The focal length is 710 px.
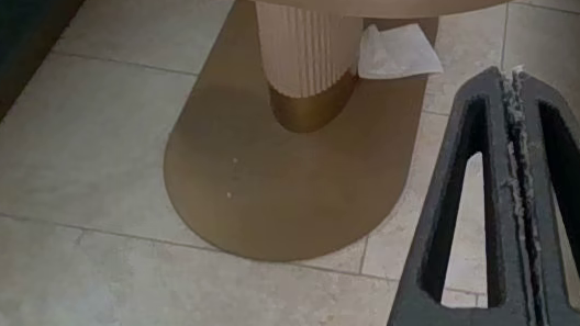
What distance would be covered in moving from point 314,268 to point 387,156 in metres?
0.218

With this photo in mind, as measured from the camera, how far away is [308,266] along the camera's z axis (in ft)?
3.399

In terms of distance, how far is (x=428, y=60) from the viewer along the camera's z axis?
1.225 m

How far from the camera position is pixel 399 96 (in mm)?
1194

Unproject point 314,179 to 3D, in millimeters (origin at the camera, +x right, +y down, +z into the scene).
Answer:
(40, 24, 1113)

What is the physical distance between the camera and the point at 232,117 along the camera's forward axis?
1201 mm

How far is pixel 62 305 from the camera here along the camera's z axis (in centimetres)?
104.1

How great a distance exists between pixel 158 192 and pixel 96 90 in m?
0.240

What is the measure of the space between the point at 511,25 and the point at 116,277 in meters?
0.802

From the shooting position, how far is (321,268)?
1.031 m

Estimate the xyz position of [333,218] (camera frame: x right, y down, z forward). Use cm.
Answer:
(6.6, 8.2, 106.9)

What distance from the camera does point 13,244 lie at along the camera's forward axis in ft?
3.610

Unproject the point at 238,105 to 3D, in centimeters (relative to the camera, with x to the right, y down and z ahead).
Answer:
(-8.0, -9.6, 121.6)

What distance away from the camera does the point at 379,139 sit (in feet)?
3.748

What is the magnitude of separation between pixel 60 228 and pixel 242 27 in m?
0.464

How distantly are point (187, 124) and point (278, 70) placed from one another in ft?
0.652

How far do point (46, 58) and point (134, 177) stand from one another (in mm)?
304

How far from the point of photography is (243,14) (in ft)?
4.407
